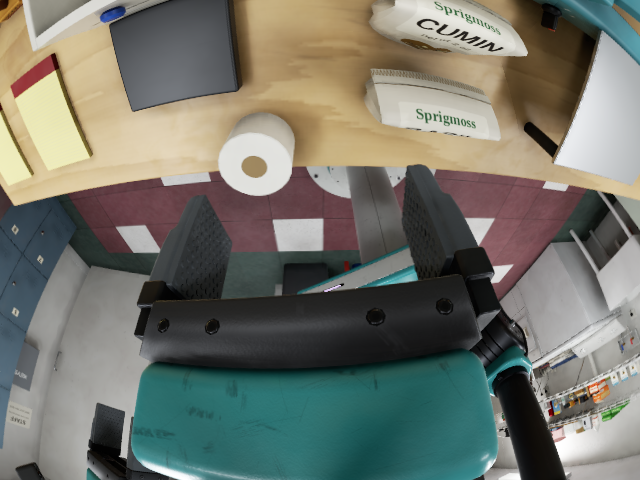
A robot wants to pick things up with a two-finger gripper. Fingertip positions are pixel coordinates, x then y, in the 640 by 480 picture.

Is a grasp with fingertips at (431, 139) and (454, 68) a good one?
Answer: Yes

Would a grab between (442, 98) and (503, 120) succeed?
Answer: No

